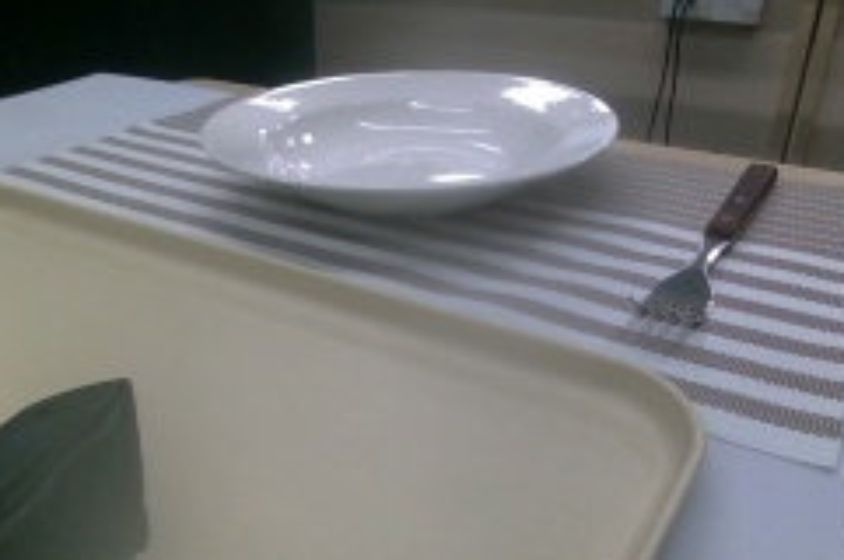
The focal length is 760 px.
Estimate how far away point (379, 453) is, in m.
0.215
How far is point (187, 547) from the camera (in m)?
0.186
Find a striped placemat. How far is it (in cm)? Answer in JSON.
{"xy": [541, 260], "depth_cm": 32.5}
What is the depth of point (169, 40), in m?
1.115
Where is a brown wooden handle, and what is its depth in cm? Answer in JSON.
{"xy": [744, 204], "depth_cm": 35.7}
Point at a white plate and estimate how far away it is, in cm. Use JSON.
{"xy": [400, 141], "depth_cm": 44.7}
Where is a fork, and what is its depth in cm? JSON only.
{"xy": [681, 299], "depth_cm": 29.3}
